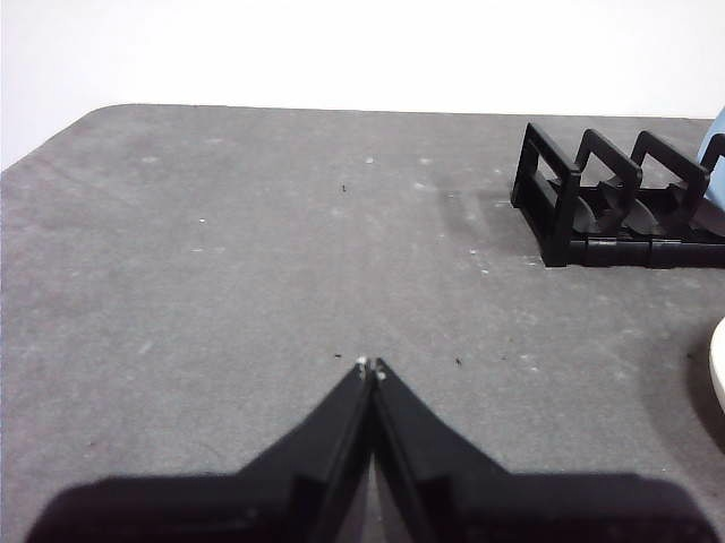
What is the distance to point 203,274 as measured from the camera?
0.376 m

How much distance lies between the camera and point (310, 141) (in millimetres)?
628

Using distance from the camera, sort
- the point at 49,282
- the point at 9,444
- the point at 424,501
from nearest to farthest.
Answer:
the point at 424,501 < the point at 9,444 < the point at 49,282

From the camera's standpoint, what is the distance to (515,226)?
460 millimetres

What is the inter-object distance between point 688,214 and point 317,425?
16.08 inches

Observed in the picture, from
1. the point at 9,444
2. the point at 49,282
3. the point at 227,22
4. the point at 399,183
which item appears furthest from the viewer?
the point at 227,22

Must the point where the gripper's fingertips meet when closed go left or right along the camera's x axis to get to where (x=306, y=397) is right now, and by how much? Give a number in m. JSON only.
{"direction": "left", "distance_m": 0.035}

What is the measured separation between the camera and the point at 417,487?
72 millimetres

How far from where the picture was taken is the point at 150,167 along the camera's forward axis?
535mm

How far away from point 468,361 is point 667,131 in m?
0.590

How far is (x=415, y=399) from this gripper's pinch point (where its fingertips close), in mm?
29

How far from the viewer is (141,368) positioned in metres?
0.295

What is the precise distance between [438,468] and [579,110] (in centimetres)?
80.1

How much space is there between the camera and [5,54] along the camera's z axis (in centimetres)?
68.7

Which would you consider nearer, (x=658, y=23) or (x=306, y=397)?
(x=306, y=397)

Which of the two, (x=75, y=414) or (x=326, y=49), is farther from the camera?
(x=326, y=49)

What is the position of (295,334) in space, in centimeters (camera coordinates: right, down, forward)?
(-4.8, 3.9, 32.4)

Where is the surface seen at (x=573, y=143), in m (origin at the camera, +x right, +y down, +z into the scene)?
(0.258, -0.165, 0.658)

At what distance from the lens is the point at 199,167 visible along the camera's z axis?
544 mm

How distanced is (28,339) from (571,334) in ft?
1.106

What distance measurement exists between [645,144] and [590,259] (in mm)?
138

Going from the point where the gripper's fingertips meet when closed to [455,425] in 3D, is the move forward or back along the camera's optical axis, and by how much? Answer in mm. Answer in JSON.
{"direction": "forward", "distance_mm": 137}

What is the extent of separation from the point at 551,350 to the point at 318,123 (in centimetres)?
47.7

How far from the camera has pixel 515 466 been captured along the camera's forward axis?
0.820 feet

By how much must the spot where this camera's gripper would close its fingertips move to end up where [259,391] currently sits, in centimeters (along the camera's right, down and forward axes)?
(-6.1, 3.9, 15.1)

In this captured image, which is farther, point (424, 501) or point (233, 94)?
point (233, 94)

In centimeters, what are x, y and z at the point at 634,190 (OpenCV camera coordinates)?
(19.8, -6.1, 38.7)
